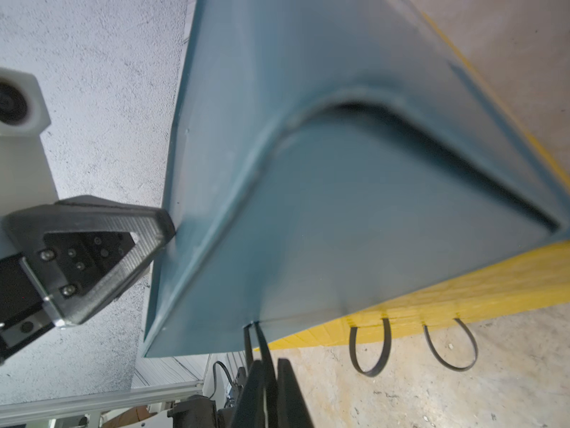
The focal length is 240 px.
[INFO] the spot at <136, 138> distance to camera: 0.49 meters.
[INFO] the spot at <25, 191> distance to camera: 0.13 meters.
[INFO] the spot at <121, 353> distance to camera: 0.58 meters.
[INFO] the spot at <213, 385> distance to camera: 0.56 meters.
